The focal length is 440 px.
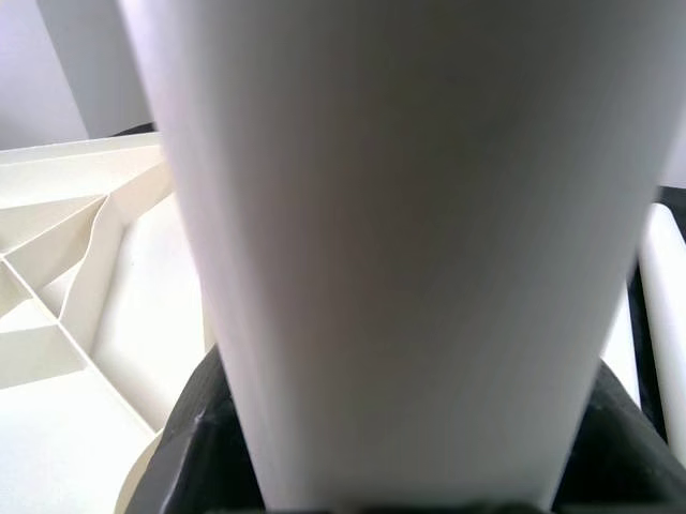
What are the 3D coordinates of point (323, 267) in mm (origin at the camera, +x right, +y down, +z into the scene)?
(-2, 2, 45)

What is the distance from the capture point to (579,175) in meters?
0.04

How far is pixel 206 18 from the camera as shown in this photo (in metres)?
0.04

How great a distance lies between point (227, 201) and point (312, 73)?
1.5cm

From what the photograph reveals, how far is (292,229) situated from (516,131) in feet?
0.07

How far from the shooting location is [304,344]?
0.05 meters

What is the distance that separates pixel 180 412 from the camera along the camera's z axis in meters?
0.06

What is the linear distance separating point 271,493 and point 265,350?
0.02 metres

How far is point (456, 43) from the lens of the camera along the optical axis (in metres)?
0.04

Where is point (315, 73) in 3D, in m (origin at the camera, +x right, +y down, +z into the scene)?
(-0.003, -0.015, 0.038)

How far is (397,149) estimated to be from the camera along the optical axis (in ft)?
0.13

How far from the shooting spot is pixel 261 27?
0.04 m

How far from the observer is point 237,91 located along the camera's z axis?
3.9 centimetres

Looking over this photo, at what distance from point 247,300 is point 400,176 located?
0.02 metres

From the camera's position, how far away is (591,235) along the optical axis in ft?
0.15

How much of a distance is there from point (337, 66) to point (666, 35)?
0.03m

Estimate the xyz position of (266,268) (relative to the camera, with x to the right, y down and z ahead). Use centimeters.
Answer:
(-0.8, 0.2, 4.6)
